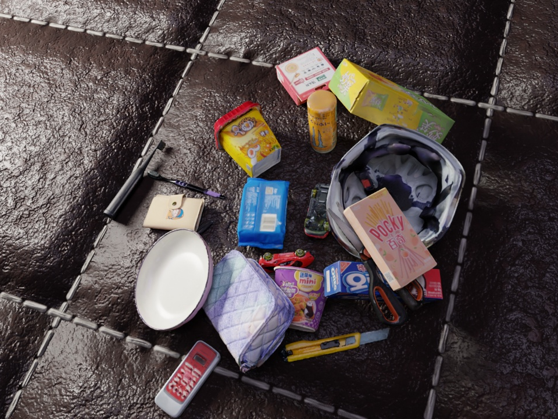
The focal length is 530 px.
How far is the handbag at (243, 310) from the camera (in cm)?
93.2
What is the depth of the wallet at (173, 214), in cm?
111.3
